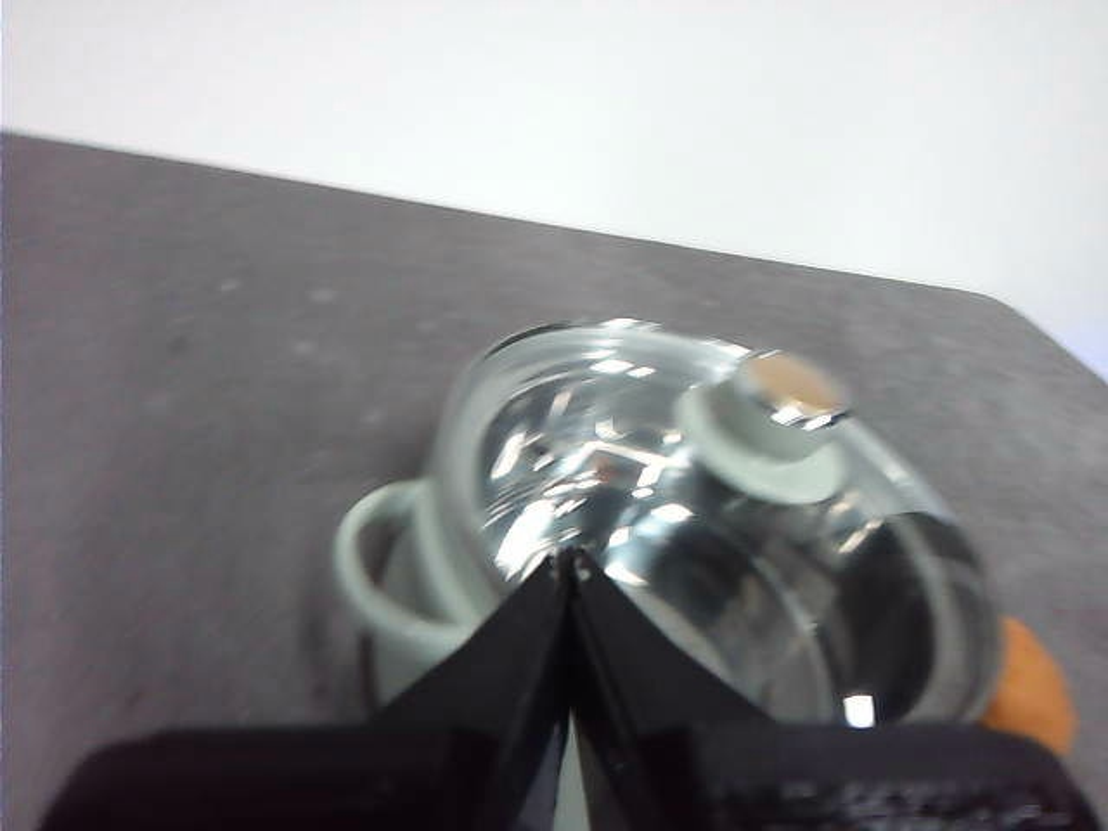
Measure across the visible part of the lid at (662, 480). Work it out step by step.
Physical span ≈ 24.4 cm
Edges: (458, 387), (995, 631)
Apparent span = √((995 − 458)² + (631 − 387)²) = 590 px
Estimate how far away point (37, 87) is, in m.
0.62
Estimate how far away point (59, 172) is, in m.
0.61
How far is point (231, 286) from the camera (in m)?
0.57
